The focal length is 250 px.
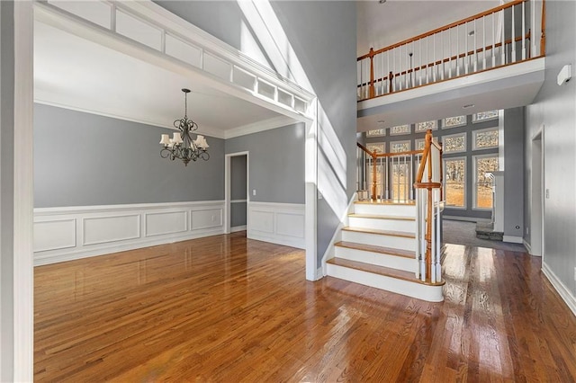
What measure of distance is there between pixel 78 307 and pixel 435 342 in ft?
11.5

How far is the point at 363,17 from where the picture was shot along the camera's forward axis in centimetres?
534

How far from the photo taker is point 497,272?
360 centimetres

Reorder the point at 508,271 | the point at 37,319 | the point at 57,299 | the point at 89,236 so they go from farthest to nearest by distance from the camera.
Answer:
the point at 89,236, the point at 508,271, the point at 57,299, the point at 37,319

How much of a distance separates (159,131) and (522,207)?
8.30 m

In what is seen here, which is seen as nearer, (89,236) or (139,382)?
(139,382)

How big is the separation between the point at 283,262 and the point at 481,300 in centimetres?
268

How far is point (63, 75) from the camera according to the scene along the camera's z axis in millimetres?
3613

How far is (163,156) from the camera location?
5672 mm

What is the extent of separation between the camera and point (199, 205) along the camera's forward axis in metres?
6.39

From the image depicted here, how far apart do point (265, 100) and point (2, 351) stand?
249 centimetres

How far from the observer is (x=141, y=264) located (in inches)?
163

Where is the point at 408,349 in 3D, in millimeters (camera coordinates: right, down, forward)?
(933, 1227, 1934)

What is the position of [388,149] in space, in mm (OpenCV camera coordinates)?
(4390, -1831, 10891)

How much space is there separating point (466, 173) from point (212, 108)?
30.0ft

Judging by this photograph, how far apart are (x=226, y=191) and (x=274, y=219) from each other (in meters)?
1.93

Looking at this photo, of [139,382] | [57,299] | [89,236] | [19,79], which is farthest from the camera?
[89,236]

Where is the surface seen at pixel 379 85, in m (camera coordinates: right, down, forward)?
(2.49, -2.88, 6.78)

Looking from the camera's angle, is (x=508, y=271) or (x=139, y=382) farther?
(x=508, y=271)

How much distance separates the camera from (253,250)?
5.09 metres

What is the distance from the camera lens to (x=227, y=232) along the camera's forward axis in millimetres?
6938

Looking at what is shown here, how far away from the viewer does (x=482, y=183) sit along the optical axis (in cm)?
885

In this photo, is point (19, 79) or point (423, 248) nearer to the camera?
point (19, 79)
